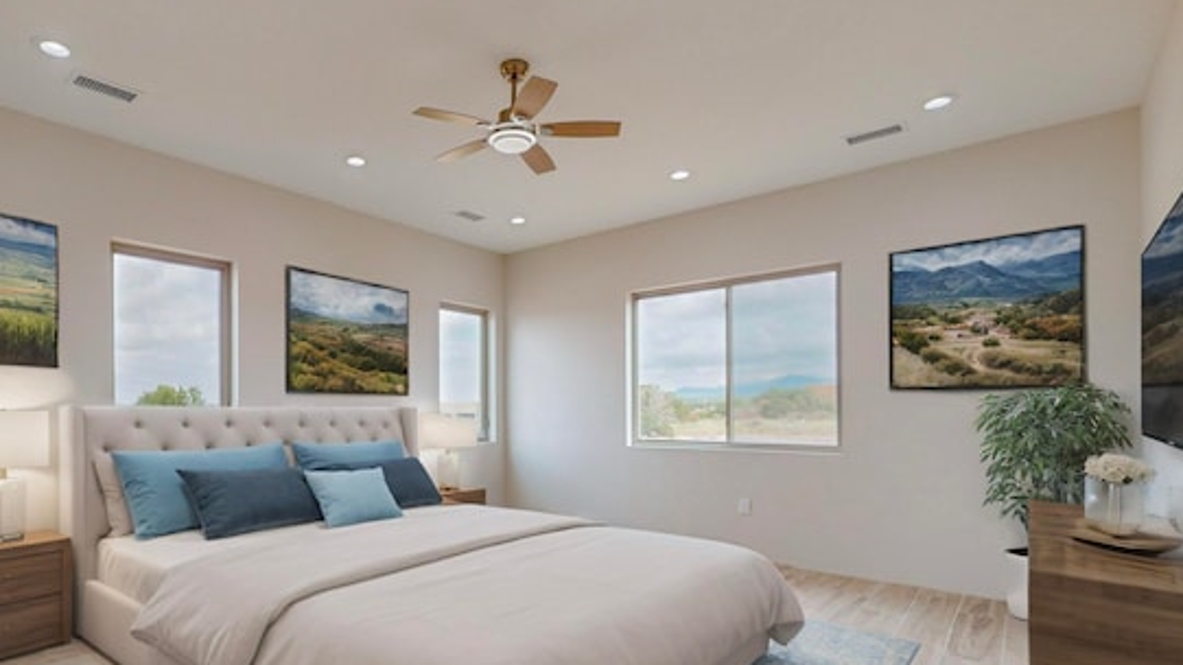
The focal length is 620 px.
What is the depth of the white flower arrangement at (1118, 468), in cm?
179.3
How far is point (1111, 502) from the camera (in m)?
1.810
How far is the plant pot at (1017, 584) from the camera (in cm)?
350.4
